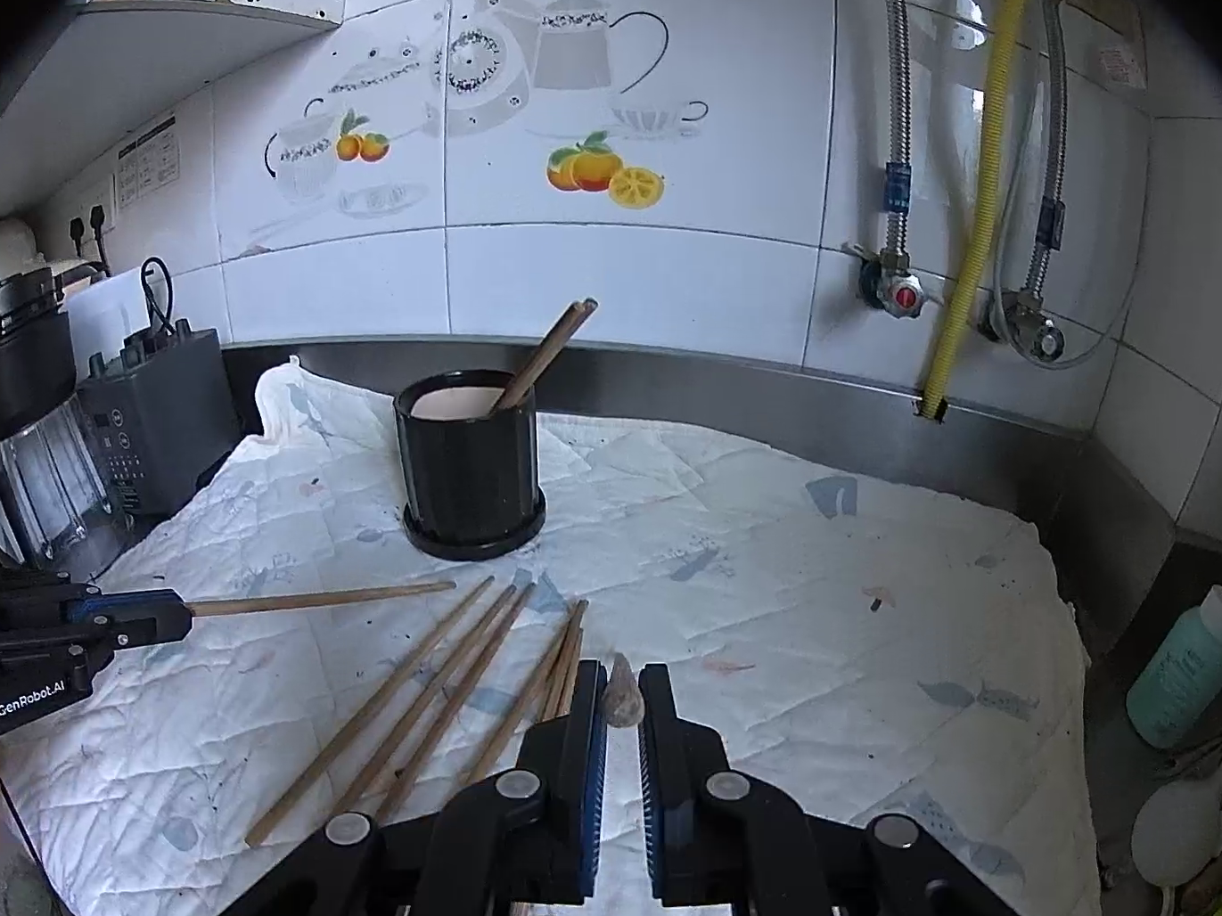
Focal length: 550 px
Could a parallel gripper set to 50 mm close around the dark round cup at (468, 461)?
no
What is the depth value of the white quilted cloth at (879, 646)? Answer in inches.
roughly 12.7 in
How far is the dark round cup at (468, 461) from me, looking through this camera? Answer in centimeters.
roughly 34.7 cm
